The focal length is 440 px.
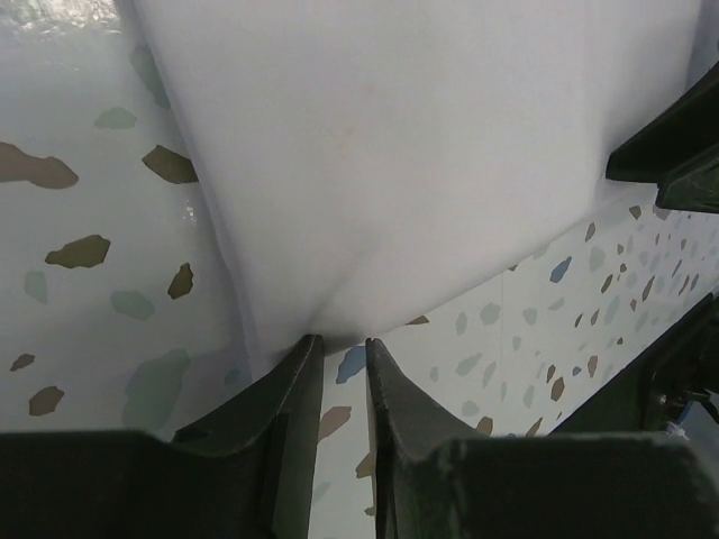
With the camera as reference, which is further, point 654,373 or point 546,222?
point 654,373

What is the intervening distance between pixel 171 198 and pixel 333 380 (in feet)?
0.29

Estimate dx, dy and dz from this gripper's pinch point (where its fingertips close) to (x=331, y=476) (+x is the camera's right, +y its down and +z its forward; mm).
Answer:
(-6, 60, 32)

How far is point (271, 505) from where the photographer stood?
0.249ft

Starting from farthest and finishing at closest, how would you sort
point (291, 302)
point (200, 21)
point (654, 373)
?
point (654, 373)
point (291, 302)
point (200, 21)

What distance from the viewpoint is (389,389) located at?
0.317ft

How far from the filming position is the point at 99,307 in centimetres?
11.1

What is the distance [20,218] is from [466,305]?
0.16 meters

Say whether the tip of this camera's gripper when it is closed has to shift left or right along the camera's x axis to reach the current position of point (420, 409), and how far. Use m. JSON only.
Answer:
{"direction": "right", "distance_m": 0.019}

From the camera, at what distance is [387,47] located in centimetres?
13.5

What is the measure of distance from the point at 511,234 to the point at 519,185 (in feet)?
0.07

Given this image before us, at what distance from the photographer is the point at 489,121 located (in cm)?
16.7

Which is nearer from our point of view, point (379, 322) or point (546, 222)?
point (379, 322)

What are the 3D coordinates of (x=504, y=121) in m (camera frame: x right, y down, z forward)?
(0.055, -0.060, 0.172)

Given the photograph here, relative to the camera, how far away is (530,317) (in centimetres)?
23.4

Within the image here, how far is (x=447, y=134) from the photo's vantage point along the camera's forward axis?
15.8 centimetres

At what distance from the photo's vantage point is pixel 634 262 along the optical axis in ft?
0.95

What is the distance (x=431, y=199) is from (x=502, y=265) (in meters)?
0.06

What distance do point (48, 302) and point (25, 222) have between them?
0.02 meters

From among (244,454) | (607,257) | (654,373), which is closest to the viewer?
(244,454)

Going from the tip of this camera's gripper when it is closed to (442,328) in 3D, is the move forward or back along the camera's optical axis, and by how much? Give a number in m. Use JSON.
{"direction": "forward", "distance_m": 0.045}

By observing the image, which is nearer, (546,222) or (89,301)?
(89,301)

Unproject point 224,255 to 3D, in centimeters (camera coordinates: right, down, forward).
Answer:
(-4.1, -0.5, 12.6)

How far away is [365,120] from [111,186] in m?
0.07

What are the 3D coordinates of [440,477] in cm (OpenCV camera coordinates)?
(0.7, 2.1, 4.4)

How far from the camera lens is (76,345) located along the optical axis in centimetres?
11.0

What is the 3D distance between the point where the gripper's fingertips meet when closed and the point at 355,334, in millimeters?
14
